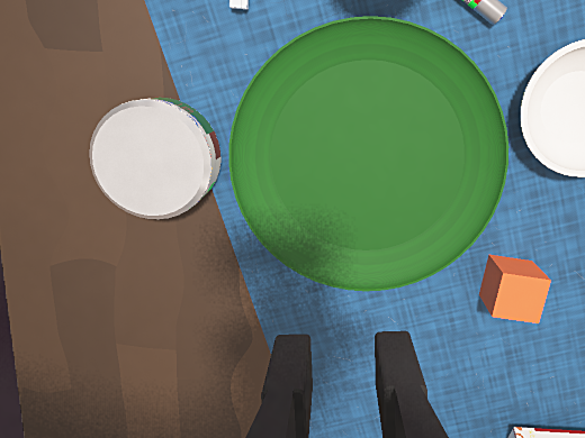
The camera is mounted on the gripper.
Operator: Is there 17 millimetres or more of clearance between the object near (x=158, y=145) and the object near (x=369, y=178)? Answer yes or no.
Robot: No.
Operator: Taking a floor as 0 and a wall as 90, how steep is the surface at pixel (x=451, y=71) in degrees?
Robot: About 24 degrees.
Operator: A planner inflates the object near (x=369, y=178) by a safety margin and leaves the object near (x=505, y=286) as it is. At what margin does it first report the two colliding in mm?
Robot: About 24 millimetres.
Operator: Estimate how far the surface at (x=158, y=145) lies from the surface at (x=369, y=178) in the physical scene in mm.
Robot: About 152 millimetres.
